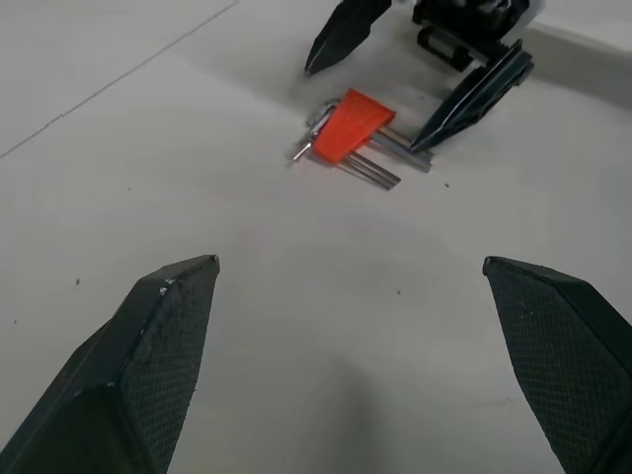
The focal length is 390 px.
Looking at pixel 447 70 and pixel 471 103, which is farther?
pixel 447 70

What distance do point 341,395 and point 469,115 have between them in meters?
0.148

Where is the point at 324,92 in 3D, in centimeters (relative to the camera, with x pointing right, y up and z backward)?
(0.4, 8.5, -22.4)

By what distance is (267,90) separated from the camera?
22.3 cm

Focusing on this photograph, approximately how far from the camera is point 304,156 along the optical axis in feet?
0.641

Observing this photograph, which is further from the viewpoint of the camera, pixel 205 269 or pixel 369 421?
pixel 369 421

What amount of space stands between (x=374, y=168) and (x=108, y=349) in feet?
0.511

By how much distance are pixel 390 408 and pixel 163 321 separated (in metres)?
0.086

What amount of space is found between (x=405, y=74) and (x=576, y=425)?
0.712 ft

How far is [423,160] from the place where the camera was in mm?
197

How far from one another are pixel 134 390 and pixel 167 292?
0.69 inches

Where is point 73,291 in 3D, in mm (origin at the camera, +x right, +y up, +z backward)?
(-92, -20, -145)

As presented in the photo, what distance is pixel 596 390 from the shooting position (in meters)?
0.061

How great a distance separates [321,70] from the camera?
235mm

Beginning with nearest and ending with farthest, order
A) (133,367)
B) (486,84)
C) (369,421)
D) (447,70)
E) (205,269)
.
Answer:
(133,367), (205,269), (369,421), (486,84), (447,70)

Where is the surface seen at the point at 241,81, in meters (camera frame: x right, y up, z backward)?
(-0.044, 0.092, -0.226)

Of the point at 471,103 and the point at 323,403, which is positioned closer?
the point at 323,403

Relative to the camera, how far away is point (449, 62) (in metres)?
0.230

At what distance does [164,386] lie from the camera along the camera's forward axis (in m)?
0.067

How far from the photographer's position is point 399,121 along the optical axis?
0.699ft

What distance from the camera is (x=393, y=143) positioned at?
0.663 feet

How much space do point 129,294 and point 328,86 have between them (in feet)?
0.628

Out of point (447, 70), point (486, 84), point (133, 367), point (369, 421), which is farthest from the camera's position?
point (447, 70)
